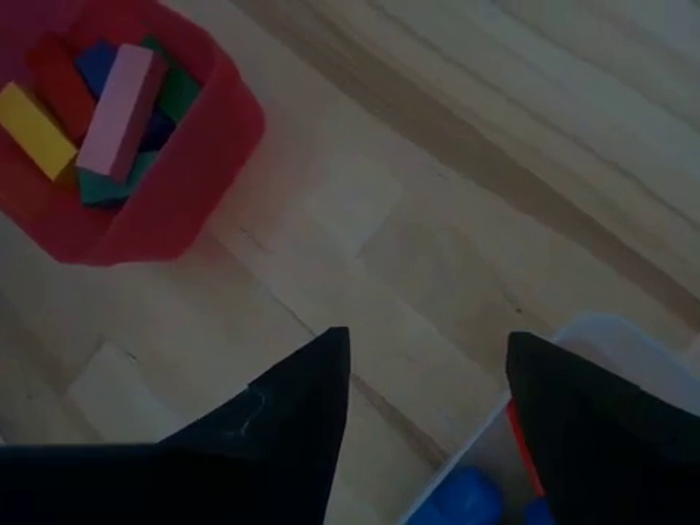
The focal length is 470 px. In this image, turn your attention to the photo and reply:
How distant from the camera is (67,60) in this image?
308mm

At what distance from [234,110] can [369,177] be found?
77mm

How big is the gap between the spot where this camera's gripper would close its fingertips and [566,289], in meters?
0.146

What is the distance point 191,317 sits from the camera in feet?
0.926

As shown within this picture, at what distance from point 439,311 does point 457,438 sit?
6.4 cm

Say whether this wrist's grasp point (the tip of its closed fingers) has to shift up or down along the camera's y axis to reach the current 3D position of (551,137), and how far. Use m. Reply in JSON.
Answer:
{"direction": "up", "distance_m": 0.083}

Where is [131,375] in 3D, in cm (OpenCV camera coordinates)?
(-12.8, 6.7, 28.9)

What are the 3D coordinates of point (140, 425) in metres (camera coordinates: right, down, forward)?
(-0.120, 0.094, 0.283)

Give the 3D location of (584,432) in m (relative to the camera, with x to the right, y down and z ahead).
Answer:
(0.037, 0.027, 0.071)

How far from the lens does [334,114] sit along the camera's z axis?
0.272 metres

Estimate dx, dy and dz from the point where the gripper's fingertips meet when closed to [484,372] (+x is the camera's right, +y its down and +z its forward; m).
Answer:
(0.048, 0.036, 0.124)

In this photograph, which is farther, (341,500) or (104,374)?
(104,374)

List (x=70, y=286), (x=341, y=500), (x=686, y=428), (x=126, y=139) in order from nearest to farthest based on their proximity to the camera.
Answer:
(x=686, y=428) < (x=341, y=500) < (x=126, y=139) < (x=70, y=286)

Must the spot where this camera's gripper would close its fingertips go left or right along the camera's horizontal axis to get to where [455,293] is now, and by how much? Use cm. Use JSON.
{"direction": "right", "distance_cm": 3.5}

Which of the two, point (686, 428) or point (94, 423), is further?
point (94, 423)

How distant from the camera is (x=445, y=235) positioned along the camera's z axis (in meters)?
0.246

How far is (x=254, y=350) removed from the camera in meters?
0.269

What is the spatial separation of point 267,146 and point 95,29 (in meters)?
0.147

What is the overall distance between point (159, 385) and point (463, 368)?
17.5 cm

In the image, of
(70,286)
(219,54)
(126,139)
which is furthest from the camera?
(70,286)

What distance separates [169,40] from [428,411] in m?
0.246

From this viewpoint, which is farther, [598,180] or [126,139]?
[126,139]

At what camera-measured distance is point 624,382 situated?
7.4 centimetres

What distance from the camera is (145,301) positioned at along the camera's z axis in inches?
11.51

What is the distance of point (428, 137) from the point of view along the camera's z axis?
10.02 inches

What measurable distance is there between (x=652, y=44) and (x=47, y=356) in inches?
15.29

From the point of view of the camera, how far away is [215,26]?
30.1cm
